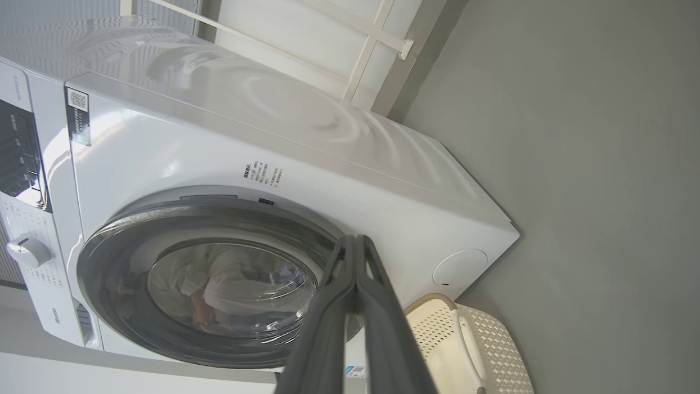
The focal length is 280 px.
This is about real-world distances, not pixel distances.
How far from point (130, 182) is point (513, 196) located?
2.041 ft

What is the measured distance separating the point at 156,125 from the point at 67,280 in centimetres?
30.2

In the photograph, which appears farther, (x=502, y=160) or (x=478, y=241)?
(x=502, y=160)

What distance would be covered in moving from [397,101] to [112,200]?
933 mm

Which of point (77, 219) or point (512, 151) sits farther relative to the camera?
point (512, 151)

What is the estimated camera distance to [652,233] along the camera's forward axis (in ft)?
1.067

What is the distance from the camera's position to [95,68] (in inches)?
11.50

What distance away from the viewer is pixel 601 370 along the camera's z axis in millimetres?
337

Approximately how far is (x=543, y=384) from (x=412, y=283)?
23.4 centimetres

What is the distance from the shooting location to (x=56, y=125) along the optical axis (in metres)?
0.271

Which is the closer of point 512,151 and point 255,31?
point 512,151

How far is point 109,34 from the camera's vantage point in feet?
1.224

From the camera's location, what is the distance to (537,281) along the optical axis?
45.1 centimetres

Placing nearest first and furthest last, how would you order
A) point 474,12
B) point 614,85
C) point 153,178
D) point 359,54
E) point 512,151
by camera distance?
point 153,178
point 614,85
point 512,151
point 474,12
point 359,54

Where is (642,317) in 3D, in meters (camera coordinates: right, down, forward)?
(0.351, 0.145, 0.313)

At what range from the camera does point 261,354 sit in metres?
0.555

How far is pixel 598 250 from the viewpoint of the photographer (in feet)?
1.242

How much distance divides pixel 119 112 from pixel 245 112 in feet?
0.456

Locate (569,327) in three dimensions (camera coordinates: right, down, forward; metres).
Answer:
(0.317, 0.189, 0.388)

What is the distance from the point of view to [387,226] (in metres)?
0.416

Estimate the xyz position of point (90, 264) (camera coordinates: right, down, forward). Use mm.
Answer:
(-342, 89, 343)

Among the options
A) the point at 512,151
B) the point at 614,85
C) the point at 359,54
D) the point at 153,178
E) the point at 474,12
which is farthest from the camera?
the point at 359,54

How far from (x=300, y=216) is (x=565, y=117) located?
487mm
